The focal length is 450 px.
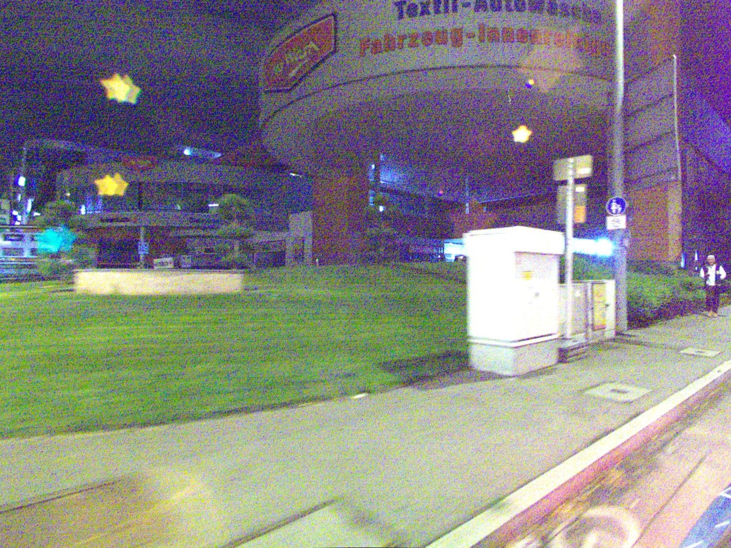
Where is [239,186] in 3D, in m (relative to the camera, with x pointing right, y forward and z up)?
(-14.37, 51.81, 9.59)

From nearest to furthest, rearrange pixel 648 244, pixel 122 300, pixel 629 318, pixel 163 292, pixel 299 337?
pixel 299 337 < pixel 122 300 < pixel 163 292 < pixel 629 318 < pixel 648 244

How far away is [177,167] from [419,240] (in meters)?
28.0

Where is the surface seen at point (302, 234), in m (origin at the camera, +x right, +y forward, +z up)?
(-7.35, 53.28, 4.44)

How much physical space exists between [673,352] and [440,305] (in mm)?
4417

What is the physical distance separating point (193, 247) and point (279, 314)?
64.5m

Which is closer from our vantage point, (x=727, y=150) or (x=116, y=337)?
(x=116, y=337)

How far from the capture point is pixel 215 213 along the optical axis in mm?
13948

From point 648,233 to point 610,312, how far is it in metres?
21.1

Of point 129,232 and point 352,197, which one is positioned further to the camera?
point 129,232

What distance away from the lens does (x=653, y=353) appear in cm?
734

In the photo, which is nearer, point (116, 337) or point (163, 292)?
point (116, 337)

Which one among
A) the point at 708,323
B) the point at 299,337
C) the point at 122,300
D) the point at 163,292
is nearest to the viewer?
the point at 299,337

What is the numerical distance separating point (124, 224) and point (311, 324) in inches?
1953

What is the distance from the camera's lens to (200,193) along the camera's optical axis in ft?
201

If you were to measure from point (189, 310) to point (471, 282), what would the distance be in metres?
4.11

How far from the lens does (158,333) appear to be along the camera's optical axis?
19.2ft

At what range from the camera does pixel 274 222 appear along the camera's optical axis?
54.1 m

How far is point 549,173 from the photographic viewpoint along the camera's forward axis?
47072mm

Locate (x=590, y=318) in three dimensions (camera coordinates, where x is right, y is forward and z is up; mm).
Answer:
(4229, 8502, -808)

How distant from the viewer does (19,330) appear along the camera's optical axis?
5.74 m

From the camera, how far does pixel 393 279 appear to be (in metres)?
12.9

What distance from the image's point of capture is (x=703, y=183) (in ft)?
120
